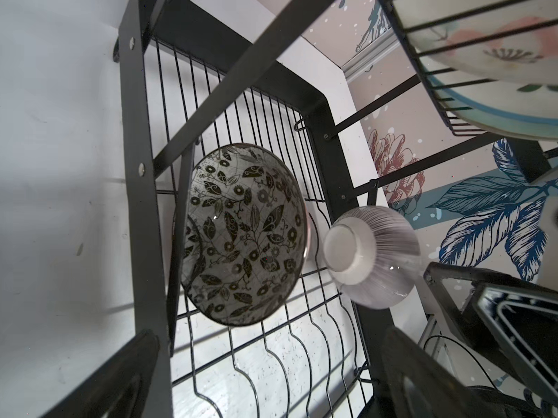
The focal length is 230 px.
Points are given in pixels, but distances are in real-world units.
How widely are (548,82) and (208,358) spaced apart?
25.9cm

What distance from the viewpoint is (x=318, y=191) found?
406mm

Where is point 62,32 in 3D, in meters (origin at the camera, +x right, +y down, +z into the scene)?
(-0.180, -0.137, 0.184)

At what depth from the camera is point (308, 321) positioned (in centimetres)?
29.9

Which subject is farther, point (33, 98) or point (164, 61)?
point (164, 61)

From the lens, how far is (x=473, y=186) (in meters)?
0.591

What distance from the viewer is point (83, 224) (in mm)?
161

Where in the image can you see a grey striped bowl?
(369, 257)

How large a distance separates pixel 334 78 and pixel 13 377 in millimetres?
755

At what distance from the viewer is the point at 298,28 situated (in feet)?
0.237

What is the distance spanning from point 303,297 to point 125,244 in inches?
8.39

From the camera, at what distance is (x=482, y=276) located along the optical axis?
0.199 m

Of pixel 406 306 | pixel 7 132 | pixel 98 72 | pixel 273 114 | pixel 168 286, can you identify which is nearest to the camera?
pixel 168 286

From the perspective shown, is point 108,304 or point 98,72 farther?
point 98,72

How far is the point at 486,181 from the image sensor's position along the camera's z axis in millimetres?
574

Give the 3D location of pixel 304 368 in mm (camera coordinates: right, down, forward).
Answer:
(28, 168, 272)

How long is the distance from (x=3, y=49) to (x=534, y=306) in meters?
0.382

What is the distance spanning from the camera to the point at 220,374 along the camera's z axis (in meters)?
0.201
